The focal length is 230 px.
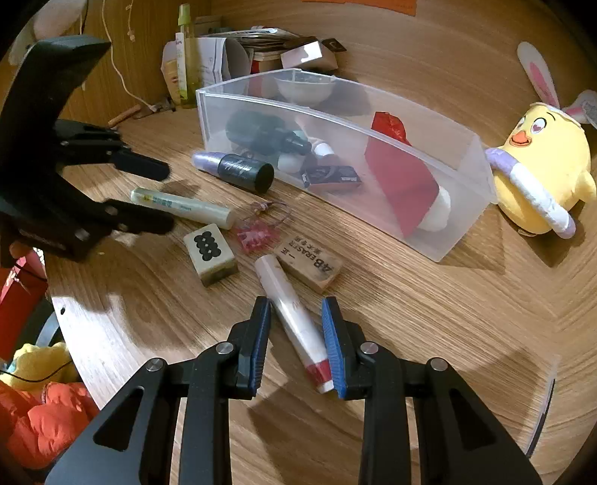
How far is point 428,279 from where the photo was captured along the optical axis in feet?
0.494

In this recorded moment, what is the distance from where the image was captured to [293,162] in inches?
7.14

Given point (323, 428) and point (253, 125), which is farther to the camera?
point (253, 125)

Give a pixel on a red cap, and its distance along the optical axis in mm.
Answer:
[320,372], 97 mm

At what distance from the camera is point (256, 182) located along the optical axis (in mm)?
177

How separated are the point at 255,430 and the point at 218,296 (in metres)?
0.081

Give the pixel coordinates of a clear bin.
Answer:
(467, 178)

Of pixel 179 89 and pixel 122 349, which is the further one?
pixel 179 89

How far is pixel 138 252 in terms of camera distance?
0.147m

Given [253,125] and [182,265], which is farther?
[253,125]

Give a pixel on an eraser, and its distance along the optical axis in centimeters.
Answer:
(309, 263), 14.2 centimeters

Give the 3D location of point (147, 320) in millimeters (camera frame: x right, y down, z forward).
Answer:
(-93, 48, 116)

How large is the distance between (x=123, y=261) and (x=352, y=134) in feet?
0.610

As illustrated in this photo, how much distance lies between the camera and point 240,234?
0.529 feet

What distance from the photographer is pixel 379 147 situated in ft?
0.422

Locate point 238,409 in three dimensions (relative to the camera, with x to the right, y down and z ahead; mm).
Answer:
(-30, 83, 92)

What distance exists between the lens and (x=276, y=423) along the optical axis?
8.9cm

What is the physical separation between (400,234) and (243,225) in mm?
119

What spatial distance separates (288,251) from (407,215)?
87 millimetres

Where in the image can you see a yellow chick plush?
(539, 167)

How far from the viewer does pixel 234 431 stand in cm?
8.4

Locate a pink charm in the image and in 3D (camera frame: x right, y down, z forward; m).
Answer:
(257, 234), at (-0.029, -0.005, 0.161)
